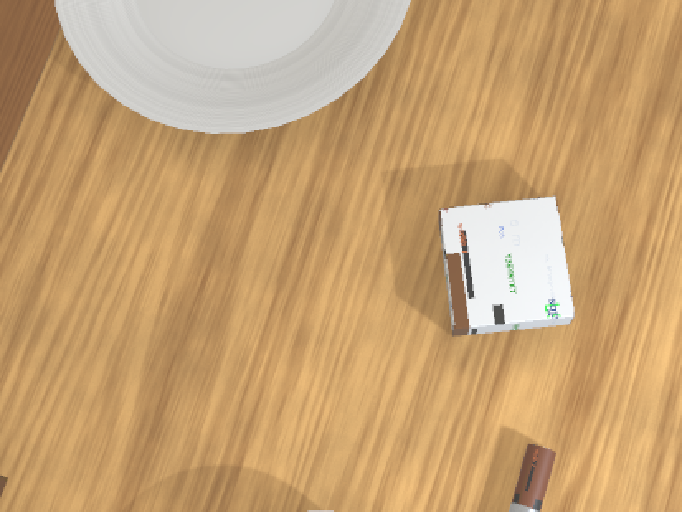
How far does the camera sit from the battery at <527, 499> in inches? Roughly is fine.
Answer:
29 in, roughly.
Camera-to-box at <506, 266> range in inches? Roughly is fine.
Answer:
Roughly 30 in from the viewpoint.
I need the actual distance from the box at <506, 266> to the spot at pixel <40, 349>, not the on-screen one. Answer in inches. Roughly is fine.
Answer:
roughly 12 in
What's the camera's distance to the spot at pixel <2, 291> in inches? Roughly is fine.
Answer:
Somewhere near 32 in.
